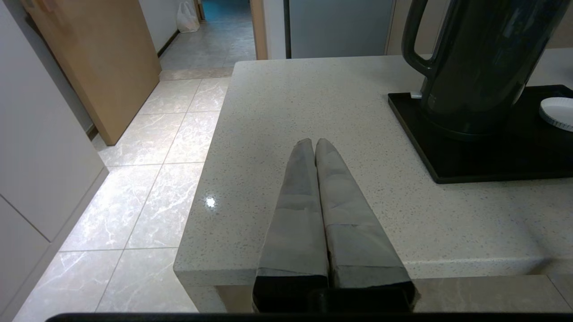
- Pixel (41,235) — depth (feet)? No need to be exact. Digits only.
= 4
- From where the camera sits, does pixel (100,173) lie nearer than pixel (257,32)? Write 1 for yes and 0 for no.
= 1
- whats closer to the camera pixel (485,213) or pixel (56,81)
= pixel (485,213)
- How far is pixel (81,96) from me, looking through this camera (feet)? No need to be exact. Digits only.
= 6
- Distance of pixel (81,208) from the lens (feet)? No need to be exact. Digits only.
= 5
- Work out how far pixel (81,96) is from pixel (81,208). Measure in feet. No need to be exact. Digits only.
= 2
